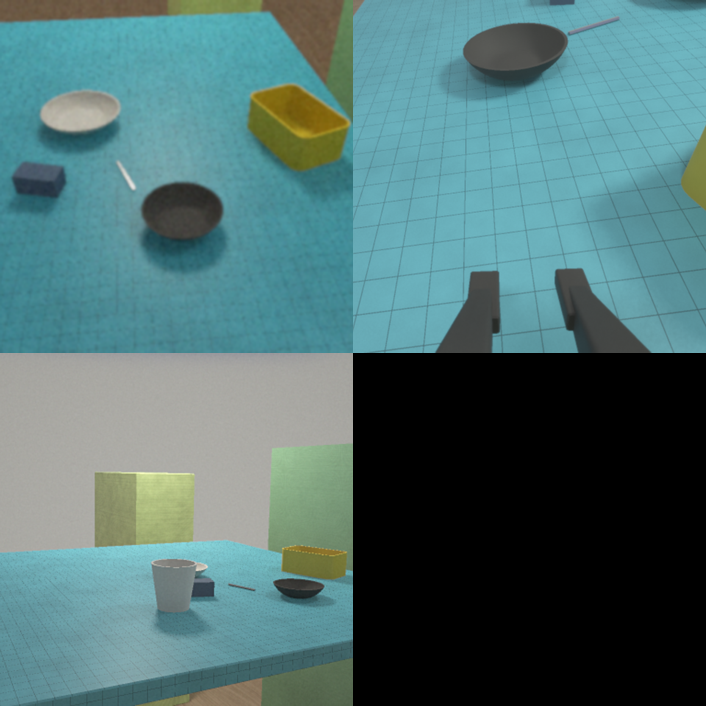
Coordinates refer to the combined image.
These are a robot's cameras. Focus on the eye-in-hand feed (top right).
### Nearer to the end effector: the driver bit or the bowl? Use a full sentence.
Between the bowl and the driver bit, the closer to the fingers is the bowl.

